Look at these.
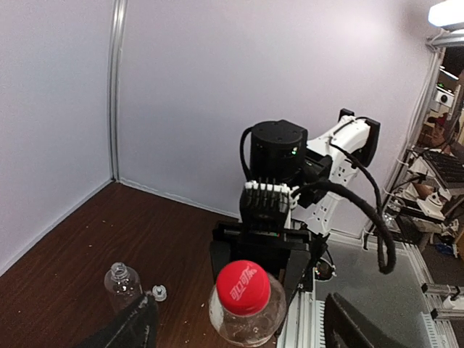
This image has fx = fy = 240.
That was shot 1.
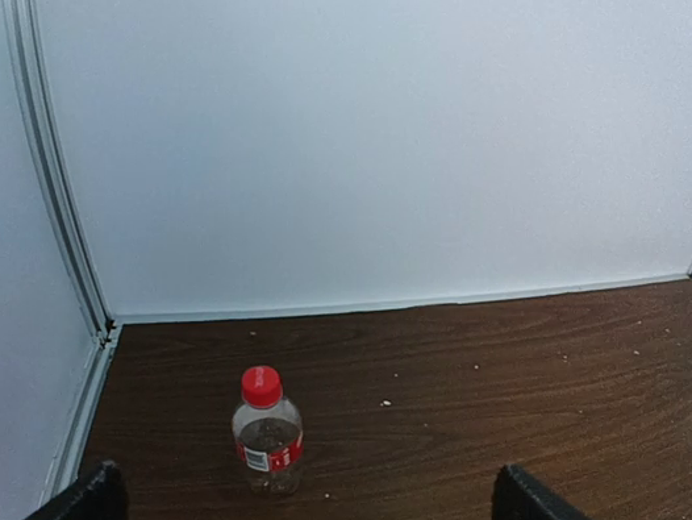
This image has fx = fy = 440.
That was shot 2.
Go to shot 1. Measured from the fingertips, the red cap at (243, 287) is 2.7 cm away.
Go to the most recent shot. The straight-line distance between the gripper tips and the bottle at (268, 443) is 27.6 cm.
